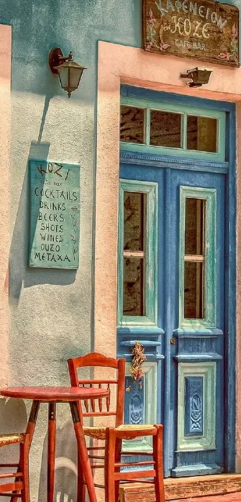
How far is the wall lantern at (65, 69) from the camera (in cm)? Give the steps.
Endpoints: (50, 50), (78, 87)
Physical size ≈ 30.8 cm
Apparent size = √((78 − 50)² + (87 − 50)²) = 46 px
Focal length ≈ 1080 px
Depth = focal length × physical size ÷ apparent size = 1080 × 30.8 ÷ 46 = 723.1 cm
